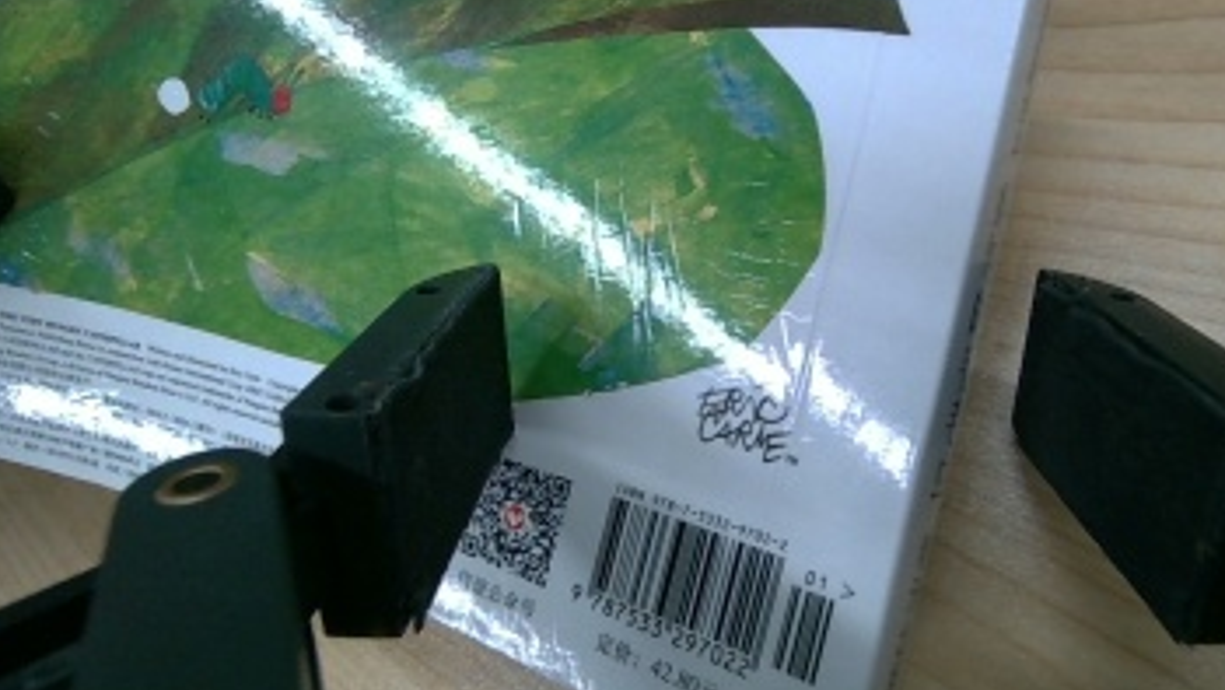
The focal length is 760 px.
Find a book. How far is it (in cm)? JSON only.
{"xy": [334, 85], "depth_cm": 11.5}
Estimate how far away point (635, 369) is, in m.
0.090
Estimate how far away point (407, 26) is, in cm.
10.6
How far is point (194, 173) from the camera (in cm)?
11.8
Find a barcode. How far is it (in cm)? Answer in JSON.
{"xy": [673, 569], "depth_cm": 8.5}
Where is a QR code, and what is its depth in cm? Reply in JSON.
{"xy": [509, 537], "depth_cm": 9.0}
